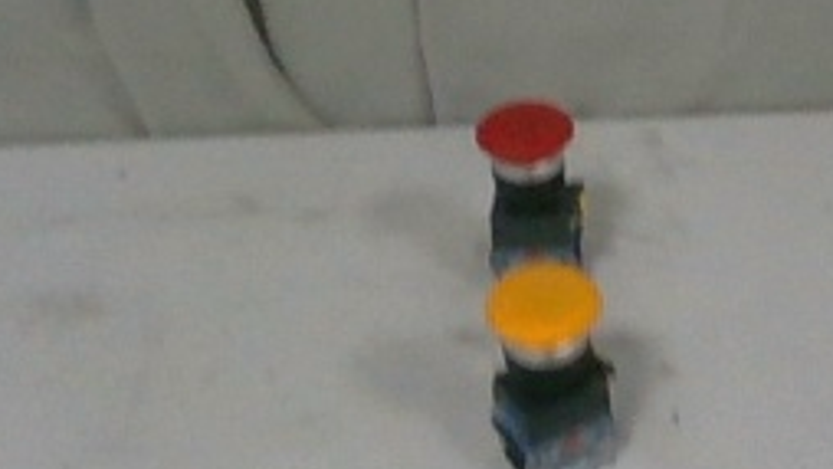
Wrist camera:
If the photo were flipped upside down, which of the red-capped button at <526, 132> or the yellow button at <549, 303> would end up nearer the bottom edge?
The red-capped button.
Once the picture is rotated 180 degrees, which would have the larger top-origin y pixel value, the yellow button at <549, 303> or the red-capped button at <526, 132>?
The red-capped button.
